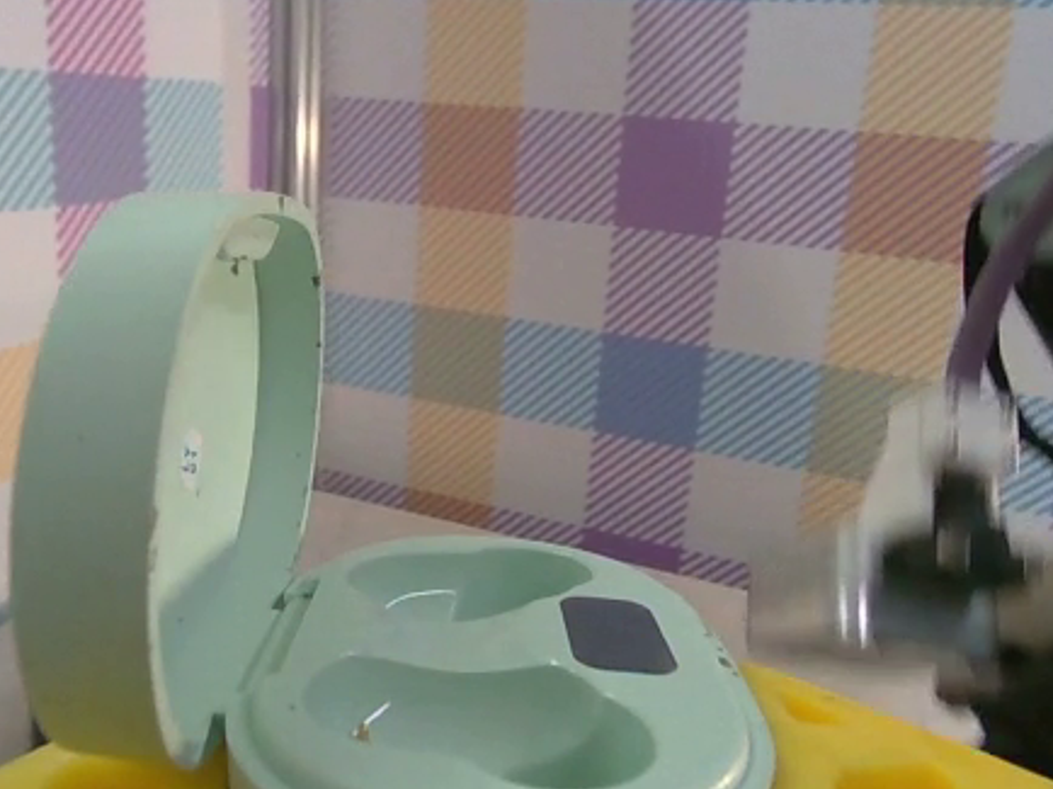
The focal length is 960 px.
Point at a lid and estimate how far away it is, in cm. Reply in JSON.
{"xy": [124, 396], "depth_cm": 5.2}
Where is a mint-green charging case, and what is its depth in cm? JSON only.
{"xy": [501, 744], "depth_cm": 6.8}
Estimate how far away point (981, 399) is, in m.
0.196
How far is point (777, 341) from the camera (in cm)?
74.6
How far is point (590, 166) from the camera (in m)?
0.773
